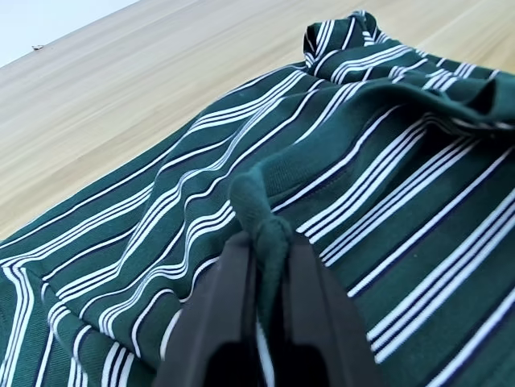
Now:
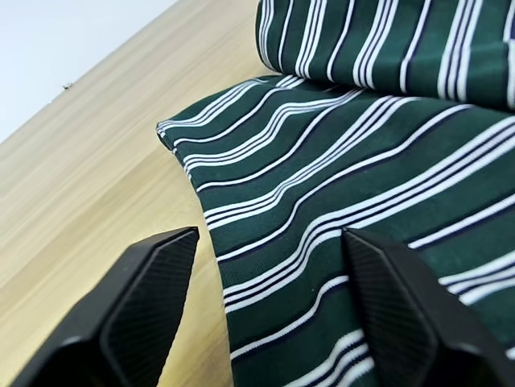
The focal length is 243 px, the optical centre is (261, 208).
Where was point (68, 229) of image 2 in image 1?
[10, 201]
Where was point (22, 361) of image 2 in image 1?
out of view
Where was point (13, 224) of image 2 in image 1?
out of view
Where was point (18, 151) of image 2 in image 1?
out of view
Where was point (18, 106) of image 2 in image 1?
out of view
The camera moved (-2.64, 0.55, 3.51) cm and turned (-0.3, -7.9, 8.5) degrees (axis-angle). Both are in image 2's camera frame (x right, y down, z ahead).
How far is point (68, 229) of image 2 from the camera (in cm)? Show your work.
In image 1: (10, 201)
Lens distortion: small
Corrected for the turn = (10, 201) rotated by (0.3, 7.9, -8.5) degrees = (72, 231)
Shift in x = 72 − 68 = 4 px, too small to triangulate
Depth ≈ 19.2 cm
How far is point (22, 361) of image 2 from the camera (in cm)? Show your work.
In image 1: out of view, so can't triangulate
Depth ≈ 13.3 cm
